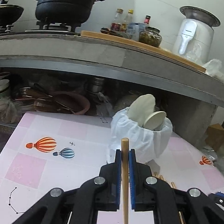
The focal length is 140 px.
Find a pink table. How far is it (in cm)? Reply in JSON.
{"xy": [33, 156], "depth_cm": 30.9}
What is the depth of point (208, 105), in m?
0.561
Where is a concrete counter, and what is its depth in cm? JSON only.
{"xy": [101, 50], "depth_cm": 34.5}
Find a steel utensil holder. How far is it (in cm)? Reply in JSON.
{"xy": [142, 133], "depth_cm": 26.2}
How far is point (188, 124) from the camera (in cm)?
61.1
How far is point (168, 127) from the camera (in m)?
0.298
